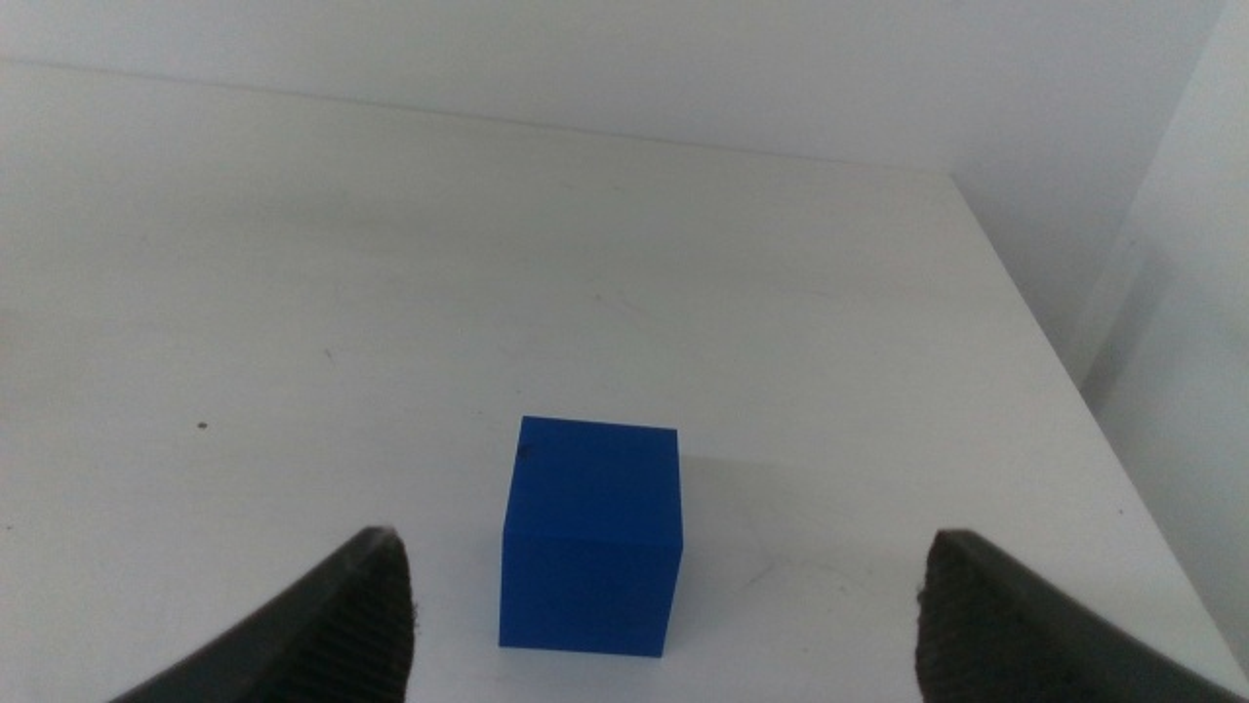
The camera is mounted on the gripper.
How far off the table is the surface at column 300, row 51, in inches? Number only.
1.2
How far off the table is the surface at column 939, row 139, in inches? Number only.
0.9
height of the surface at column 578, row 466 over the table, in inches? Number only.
2.1
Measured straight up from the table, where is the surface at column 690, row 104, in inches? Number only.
1.1
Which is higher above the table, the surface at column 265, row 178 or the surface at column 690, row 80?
surface at column 690, row 80
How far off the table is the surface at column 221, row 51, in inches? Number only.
1.0
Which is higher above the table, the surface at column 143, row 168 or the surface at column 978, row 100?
surface at column 978, row 100
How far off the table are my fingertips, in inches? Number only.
5.3
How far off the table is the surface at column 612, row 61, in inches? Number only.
2.0
